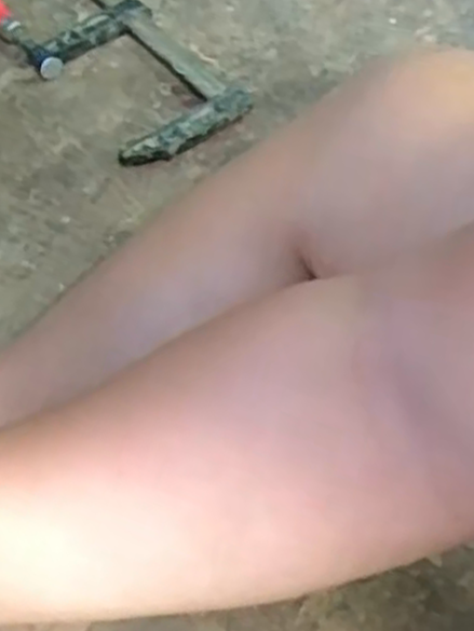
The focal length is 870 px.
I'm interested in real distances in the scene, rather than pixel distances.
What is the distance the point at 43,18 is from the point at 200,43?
182 millimetres

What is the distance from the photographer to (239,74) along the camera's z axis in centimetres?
93.7

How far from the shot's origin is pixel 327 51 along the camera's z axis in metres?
0.95

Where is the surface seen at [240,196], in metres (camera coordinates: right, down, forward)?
(0.002, -0.066, 0.480)

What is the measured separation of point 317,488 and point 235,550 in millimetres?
39

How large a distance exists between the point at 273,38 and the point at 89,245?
0.34 meters

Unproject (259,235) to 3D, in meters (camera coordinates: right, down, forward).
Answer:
(0.012, -0.044, 0.474)

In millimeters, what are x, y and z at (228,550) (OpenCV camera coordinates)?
(-3, 85, 324)

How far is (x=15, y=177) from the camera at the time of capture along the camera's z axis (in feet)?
2.81

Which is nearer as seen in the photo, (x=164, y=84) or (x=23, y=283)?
(x=23, y=283)

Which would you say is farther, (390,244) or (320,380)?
(390,244)

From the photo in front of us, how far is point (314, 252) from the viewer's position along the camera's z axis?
46.4 centimetres

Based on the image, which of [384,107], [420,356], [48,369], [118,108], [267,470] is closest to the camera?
[420,356]

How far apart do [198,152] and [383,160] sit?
1.540 feet

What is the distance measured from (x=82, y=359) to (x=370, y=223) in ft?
0.64

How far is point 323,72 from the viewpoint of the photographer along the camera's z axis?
93.8 centimetres

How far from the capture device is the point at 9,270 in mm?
805

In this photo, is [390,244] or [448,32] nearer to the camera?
[390,244]

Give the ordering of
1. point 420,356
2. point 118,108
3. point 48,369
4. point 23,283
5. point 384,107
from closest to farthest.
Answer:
point 420,356, point 384,107, point 48,369, point 23,283, point 118,108

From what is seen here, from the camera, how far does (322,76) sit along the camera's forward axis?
934mm

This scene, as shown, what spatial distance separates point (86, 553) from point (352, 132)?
0.791 feet

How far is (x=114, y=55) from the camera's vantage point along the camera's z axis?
36.99 inches

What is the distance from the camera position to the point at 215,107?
87.8cm
